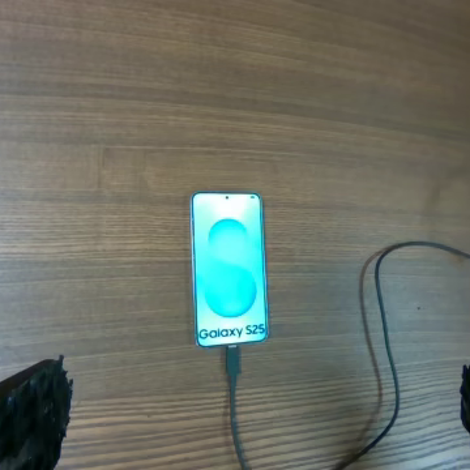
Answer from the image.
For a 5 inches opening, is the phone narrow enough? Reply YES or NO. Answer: YES
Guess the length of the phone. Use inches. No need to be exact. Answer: It's about 6 inches long.
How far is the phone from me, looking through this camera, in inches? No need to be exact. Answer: Around 16 inches.
